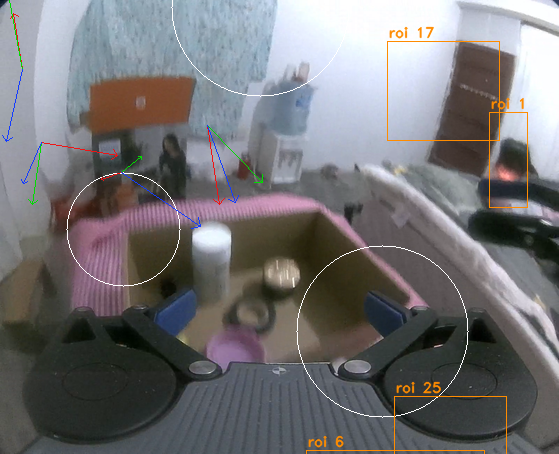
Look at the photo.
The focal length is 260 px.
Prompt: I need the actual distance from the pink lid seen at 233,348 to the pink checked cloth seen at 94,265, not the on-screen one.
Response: approx 277 millimetres

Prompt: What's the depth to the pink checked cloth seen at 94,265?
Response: Looks like 359 millimetres.

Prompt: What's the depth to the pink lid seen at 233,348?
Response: The pink lid seen at 233,348 sits about 301 millimetres away.

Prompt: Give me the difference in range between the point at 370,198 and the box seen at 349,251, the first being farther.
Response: About 489 millimetres.

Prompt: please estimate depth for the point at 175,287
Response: Maybe 359 millimetres.

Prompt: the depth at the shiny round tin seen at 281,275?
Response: Roughly 380 millimetres.

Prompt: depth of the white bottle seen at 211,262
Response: Maybe 315 millimetres.

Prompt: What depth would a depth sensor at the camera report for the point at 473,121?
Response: I'd estimate 2102 millimetres.

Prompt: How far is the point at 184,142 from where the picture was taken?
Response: Somewhere near 1046 millimetres.

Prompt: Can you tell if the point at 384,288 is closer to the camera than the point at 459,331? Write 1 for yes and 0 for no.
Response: 0

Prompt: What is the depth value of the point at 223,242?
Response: Close to 317 millimetres.

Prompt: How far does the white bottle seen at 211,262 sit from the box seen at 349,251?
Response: That's roughly 196 millimetres.

